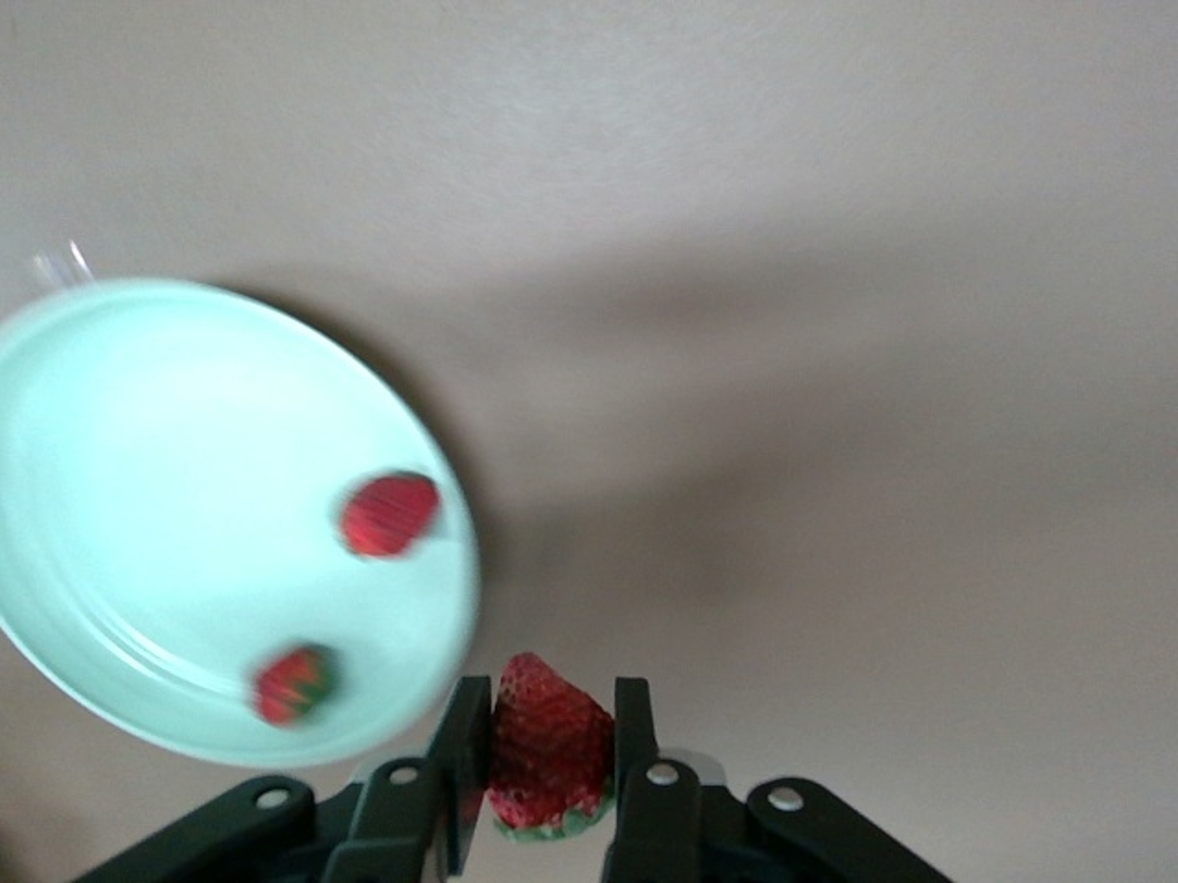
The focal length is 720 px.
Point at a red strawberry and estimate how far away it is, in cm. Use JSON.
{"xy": [549, 790], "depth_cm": 13.9}
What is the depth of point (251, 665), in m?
0.303
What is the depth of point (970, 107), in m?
0.223
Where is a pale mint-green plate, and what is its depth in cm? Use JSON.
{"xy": [190, 433], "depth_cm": 27.1}
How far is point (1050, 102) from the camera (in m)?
0.221
